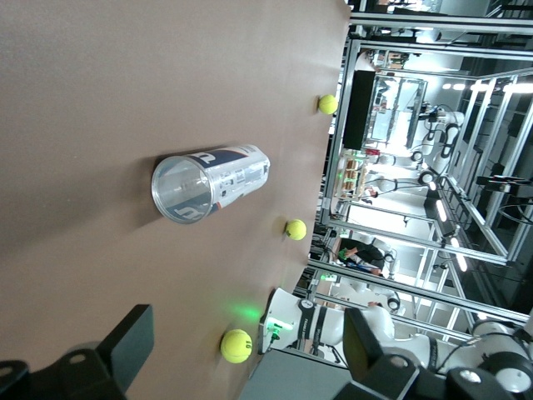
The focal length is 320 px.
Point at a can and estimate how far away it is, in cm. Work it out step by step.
Pixel: (209, 182)
Opposite edges: (206, 152), (215, 209)
Span in the image = √((215 − 206)² + (209 − 152)²) = 58 px
Real span ≈ 6.7 cm
Depth = focal length × real span ÷ span in the image = 320 × 6.7 ÷ 58 = 37.0 cm
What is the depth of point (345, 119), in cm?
204.5
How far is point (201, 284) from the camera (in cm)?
52.7
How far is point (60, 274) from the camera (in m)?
0.263
